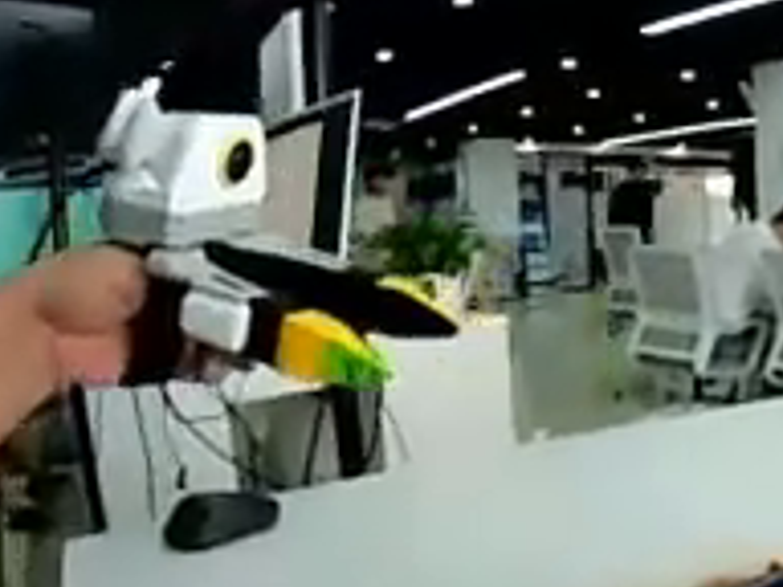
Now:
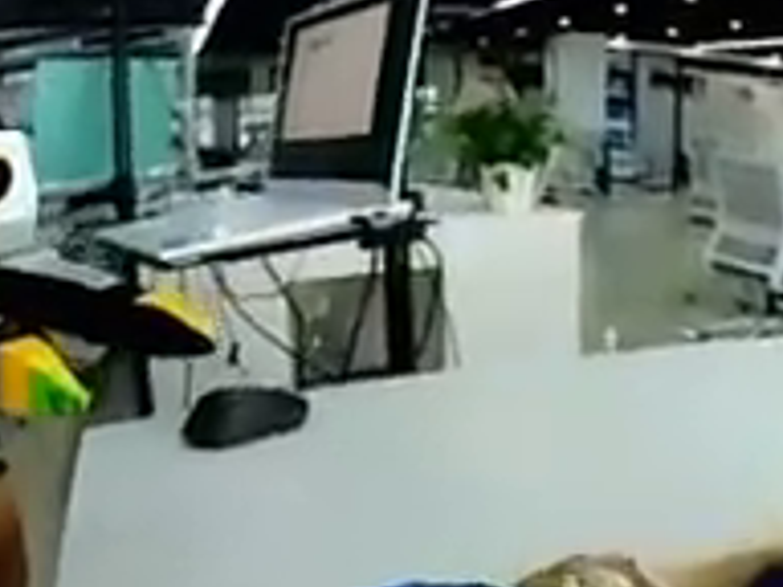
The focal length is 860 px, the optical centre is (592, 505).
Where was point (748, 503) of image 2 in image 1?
[700, 549]
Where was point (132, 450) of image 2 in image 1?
[118, 556]
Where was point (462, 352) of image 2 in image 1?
[410, 452]
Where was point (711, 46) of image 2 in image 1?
[617, 142]
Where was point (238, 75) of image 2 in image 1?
hidden
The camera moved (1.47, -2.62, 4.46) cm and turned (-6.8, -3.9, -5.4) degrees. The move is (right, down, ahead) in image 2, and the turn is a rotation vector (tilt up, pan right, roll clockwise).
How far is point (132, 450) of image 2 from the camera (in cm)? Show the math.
Match in image 1: (118, 556)
Lens distortion: too large to triangulate
Depth by eye ≈ 58.5 cm
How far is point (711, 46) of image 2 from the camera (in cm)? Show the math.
Match in image 1: (617, 142)
Lens distortion: too large to triangulate
Depth by eye ≈ 508.0 cm
